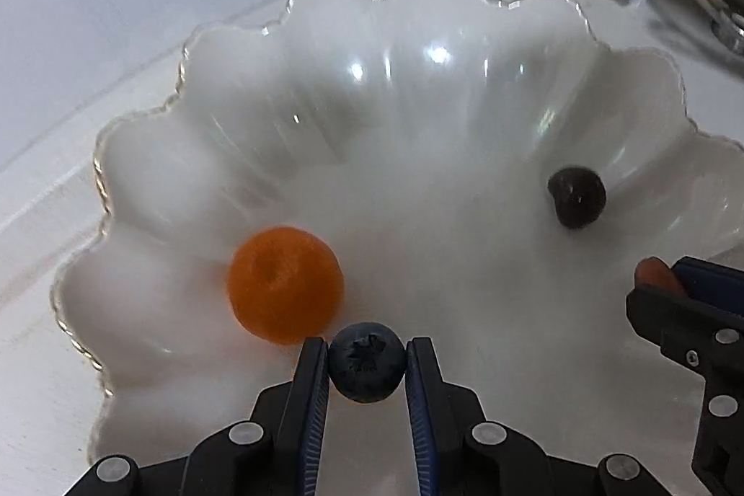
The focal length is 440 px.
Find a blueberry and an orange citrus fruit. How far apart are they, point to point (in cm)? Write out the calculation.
Blueberry: pixel (368, 361), depth: about 11.4 cm
Orange citrus fruit: pixel (284, 284), depth: about 15.7 cm
Offset in the image plane: about 3.4 cm
Depth offset = 15.7 - 11.4 = 4.3 cm
Distance = sqrt(offset in the image plane^2 + depth offset^2) = sqrt(3.4^2 + 4.3^2) = 5.5 cm
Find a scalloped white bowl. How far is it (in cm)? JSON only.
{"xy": [140, 151], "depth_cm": 16.0}
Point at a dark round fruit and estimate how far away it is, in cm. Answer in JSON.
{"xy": [575, 197], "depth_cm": 18.7}
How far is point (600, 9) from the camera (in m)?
0.298
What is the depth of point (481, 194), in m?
0.212
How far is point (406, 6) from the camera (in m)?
0.200
